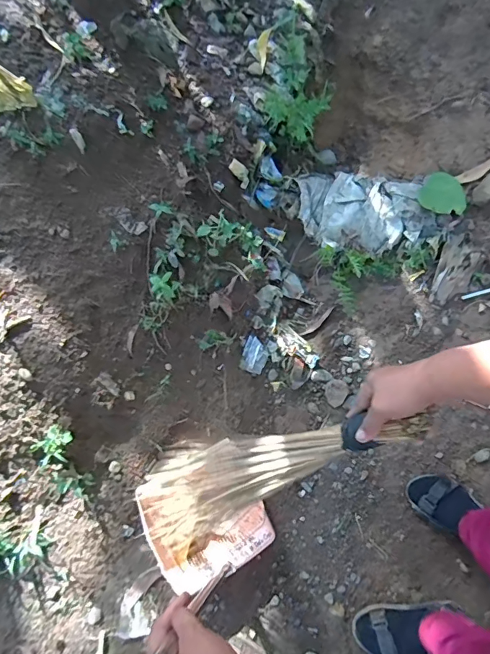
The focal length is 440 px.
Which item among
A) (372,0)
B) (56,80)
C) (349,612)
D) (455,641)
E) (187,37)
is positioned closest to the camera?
(455,641)

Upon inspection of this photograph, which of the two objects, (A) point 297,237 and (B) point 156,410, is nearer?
(B) point 156,410

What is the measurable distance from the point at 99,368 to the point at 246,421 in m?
0.389

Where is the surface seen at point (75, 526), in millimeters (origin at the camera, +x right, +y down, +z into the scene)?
(-396, 469, 1047)

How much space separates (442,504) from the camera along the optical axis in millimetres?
975

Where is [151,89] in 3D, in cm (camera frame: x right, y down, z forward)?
(-23.6, -60.6, 114.5)

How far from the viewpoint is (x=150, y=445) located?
3.602 feet

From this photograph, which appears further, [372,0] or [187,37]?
[372,0]

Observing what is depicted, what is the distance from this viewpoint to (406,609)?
0.945 metres

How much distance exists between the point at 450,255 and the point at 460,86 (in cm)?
53.1

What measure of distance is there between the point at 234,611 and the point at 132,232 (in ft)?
3.043

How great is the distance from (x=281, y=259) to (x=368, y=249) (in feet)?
0.814

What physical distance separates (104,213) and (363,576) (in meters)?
1.051

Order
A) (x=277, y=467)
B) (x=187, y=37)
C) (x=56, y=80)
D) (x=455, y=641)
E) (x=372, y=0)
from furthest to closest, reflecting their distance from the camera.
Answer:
(x=372, y=0) → (x=187, y=37) → (x=56, y=80) → (x=455, y=641) → (x=277, y=467)

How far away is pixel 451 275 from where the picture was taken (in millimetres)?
1152

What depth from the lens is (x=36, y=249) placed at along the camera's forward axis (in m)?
1.054

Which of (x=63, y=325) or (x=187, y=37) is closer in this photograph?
(x=63, y=325)

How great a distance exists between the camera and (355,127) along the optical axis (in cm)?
139.0

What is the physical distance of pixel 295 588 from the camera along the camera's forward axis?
39.21 inches

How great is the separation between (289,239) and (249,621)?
97.3cm

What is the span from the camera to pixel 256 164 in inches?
46.93

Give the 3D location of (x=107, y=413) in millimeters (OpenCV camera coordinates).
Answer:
(-329, 209, 1077)

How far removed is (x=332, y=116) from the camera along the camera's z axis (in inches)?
54.65
